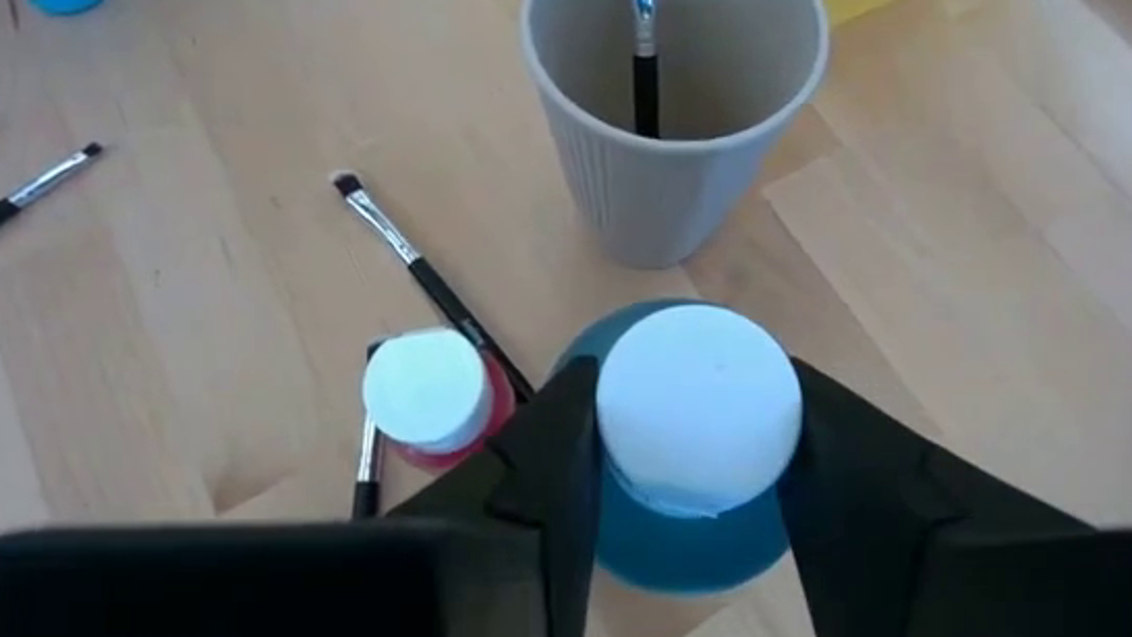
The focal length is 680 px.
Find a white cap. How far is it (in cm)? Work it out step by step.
Location: (428, 391)
Endpoints: (365, 407), (489, 379)
Size in pixels = sqrt((489 - 365)**2 + (407 - 379)**2) = 127 px
Actual size ~ 2.7 cm
Depth = focal length * actual size / size in pixels = 680 * 2.7 / 127 = 14.5 cm
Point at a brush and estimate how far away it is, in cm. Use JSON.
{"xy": [7, 206], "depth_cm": 26.1}
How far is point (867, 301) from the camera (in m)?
0.27
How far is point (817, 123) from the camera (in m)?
0.30
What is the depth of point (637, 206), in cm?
20.5
